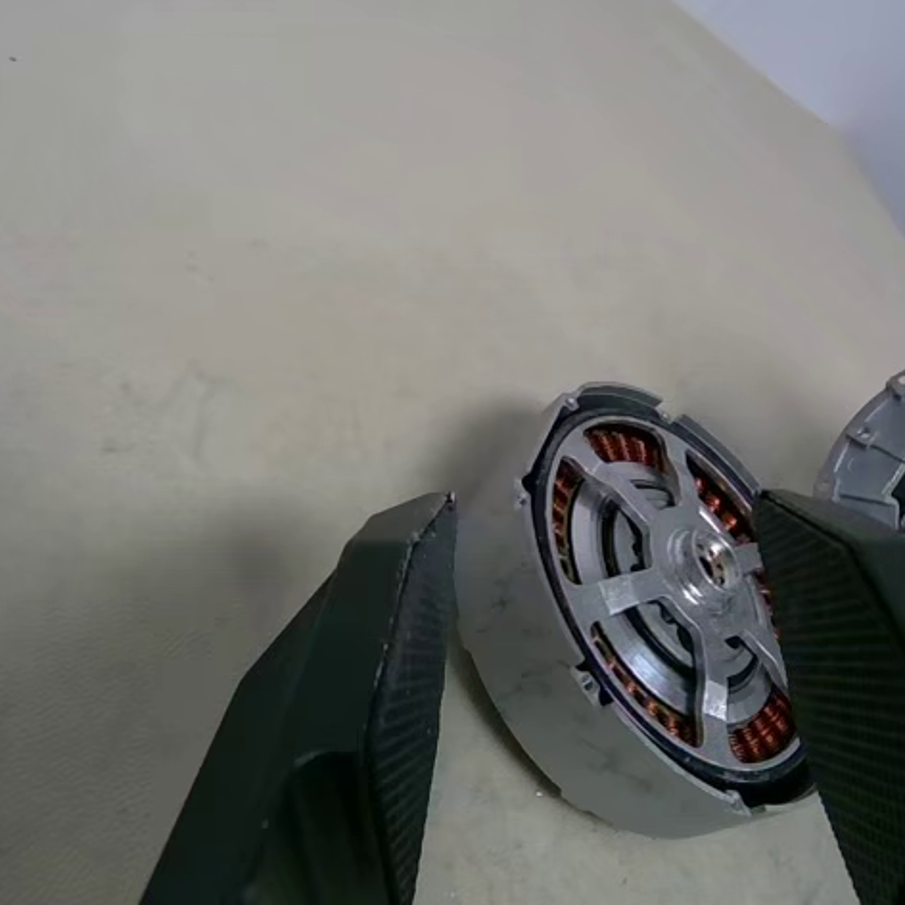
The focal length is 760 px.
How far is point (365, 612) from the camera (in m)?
0.071
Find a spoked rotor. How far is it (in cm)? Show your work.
Pixel: (675, 560)
Endpoints: (577, 389), (659, 836)
Span in pixels = sqrt((659 - 577)^2 + (836 - 389)^2) = 454 px
Physical span ≈ 8.1 cm
Distance = focal length * physical span / span in pixels = 760 * 8.1 / 454 = 13.6 cm
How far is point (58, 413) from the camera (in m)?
0.111
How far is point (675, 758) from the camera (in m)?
0.112
